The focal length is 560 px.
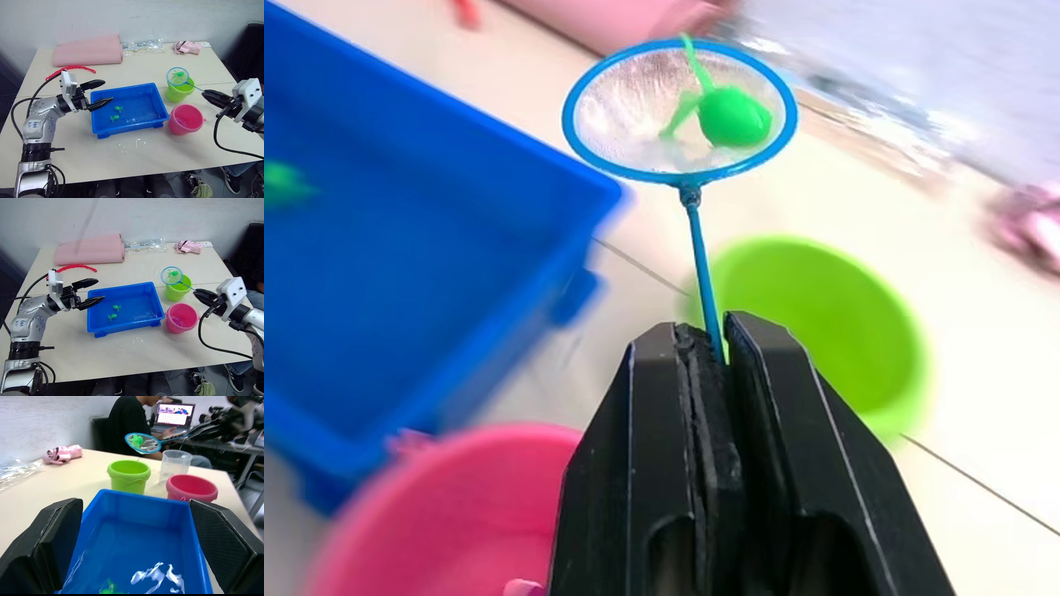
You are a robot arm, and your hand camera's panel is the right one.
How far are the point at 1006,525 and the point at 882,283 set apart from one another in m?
0.17

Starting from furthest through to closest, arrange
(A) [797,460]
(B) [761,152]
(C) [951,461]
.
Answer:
(C) [951,461]
(B) [761,152]
(A) [797,460]

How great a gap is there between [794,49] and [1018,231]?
0.33 m

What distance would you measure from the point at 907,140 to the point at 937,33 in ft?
0.39

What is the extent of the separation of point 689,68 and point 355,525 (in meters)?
0.18

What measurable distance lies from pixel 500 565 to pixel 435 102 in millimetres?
257

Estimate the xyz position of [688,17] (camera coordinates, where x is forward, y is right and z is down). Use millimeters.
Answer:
(573, 27, -291)

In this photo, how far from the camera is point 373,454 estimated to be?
0.594ft

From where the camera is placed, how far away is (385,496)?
0.551ft

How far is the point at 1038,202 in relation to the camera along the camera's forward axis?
0.53 metres

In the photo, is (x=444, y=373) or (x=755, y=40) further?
(x=755, y=40)

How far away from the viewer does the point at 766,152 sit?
169 millimetres

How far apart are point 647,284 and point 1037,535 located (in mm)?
279

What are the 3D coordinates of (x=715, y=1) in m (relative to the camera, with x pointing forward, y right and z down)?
(0.606, 0.058, -0.326)

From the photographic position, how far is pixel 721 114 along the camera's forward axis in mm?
176

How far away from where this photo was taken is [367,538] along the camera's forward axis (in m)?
0.17

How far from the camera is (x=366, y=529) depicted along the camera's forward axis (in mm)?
163

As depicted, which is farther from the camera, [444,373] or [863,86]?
[863,86]

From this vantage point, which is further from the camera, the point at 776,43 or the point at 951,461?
the point at 776,43

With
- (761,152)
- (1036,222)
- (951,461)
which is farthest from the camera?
(1036,222)

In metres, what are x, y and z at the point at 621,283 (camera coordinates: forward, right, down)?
(0.353, -0.025, -0.010)

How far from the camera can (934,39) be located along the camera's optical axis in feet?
1.98

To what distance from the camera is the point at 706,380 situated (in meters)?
0.07
